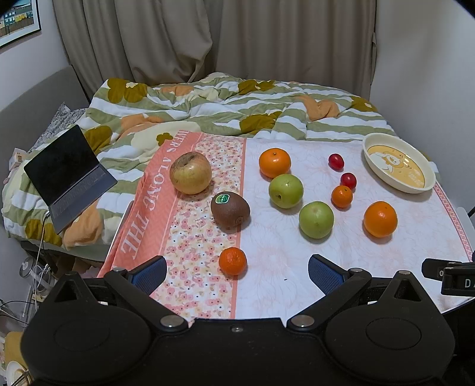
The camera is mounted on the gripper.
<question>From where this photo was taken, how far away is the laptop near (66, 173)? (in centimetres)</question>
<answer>69 centimetres.</answer>
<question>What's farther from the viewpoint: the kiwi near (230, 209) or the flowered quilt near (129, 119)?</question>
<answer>the flowered quilt</answer>
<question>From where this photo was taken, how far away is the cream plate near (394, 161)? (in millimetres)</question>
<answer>That's 428 millimetres.</answer>
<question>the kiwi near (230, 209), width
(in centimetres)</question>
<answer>5 centimetres or so.</answer>
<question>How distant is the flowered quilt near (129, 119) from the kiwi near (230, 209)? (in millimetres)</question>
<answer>Estimated: 867 millimetres.</answer>
